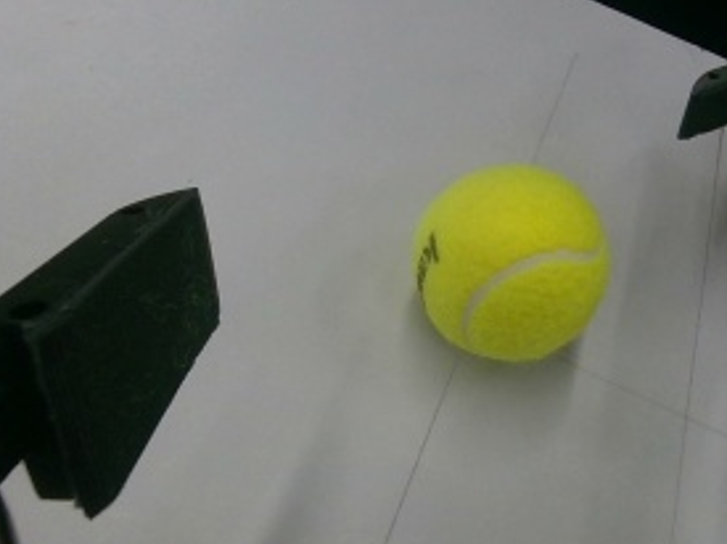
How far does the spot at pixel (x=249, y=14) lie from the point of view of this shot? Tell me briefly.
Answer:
It's about 29.3 cm away.
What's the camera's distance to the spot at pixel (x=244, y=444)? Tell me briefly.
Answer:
18.7 cm from the camera.
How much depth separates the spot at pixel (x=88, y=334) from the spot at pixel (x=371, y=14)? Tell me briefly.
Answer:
Approximately 23.9 cm.
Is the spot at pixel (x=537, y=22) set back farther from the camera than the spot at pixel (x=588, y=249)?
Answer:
yes
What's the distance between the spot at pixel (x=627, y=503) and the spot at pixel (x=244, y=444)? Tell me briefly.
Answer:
About 13.2 cm apart.
